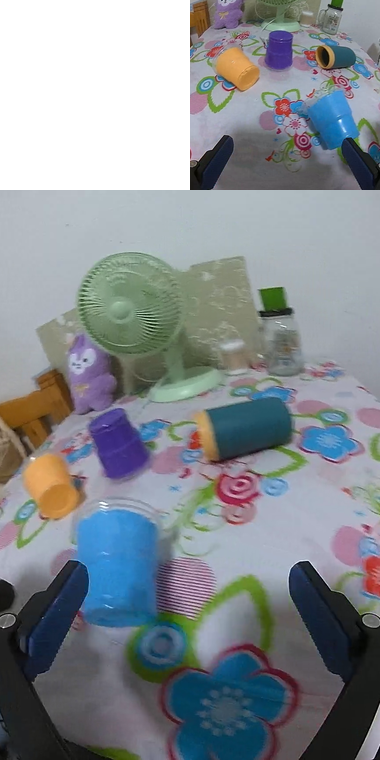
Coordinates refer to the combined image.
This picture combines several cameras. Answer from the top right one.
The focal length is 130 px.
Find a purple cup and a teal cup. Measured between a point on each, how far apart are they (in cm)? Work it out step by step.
Purple cup: pixel (279, 50), depth: about 26.4 cm
Teal cup: pixel (335, 56), depth: about 29.3 cm
Offset across the image: about 13.9 cm
Depth offset = 29.3 - 26.4 = 2.9 cm
Straight-line distance = sqrt(offset across the image^2 + depth offset^2) = sqrt(13.9^2 + 2.9^2) = 14.2 cm
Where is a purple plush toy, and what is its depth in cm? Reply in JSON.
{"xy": [228, 6], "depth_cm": 40.5}
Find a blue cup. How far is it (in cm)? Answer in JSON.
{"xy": [331, 118], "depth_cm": 16.2}
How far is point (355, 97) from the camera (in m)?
0.272
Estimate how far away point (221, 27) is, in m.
0.466
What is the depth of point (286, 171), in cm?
16.4
